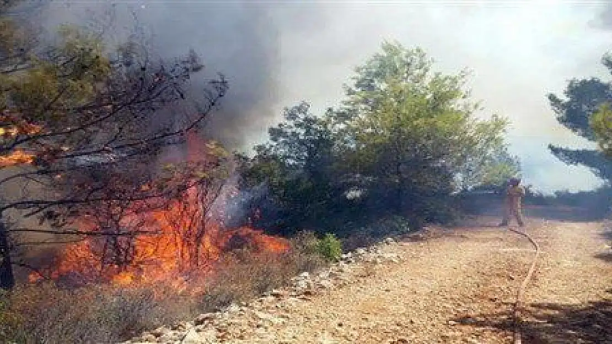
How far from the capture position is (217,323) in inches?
261

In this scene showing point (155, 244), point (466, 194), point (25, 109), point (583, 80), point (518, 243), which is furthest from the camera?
point (583, 80)

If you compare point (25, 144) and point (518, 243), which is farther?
point (518, 243)

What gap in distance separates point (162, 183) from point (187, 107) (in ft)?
34.8

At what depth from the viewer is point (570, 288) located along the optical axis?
28.1 ft

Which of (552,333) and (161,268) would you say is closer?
(552,333)

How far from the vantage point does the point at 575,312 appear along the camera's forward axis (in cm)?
713

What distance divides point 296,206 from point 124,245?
274 inches

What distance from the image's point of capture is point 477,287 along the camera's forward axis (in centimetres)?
855

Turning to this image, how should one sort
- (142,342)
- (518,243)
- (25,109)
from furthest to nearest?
(518,243)
(25,109)
(142,342)

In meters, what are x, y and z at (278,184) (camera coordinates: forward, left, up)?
(20.00, 1.16, -0.50)

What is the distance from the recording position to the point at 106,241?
1634 centimetres

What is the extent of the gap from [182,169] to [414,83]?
14097 millimetres

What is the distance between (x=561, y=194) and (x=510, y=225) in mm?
14070

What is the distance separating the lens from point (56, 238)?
16141 millimetres

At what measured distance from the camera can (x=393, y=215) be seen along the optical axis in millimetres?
18594

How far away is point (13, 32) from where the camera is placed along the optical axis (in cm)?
818

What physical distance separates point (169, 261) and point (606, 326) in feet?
44.4

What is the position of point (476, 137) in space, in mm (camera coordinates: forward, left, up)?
(18641, -6584, 1345)

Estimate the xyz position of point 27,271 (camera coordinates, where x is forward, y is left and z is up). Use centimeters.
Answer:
(1598, 923, -331)

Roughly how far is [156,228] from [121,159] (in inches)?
300

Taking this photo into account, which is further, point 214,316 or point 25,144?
point 25,144

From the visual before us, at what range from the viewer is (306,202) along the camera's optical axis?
66.0ft
